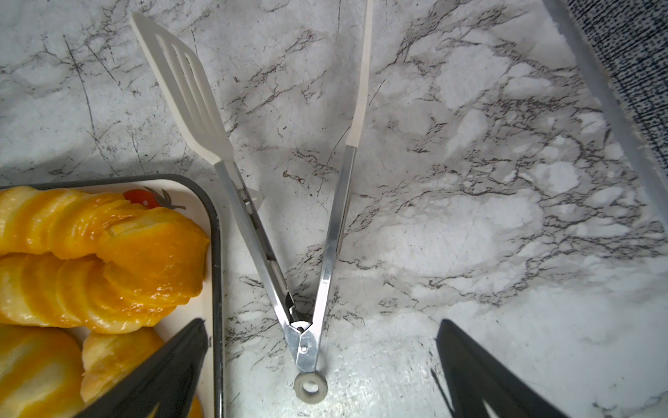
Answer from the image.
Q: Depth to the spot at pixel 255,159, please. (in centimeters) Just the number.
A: 19.3
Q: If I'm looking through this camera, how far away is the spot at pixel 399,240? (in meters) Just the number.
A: 0.177
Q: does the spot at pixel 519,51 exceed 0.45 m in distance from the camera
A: no
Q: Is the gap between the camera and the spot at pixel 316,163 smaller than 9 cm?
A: no
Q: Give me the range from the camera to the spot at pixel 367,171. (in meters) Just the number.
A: 0.184
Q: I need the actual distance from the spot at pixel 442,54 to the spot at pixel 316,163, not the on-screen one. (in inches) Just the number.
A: 5.1
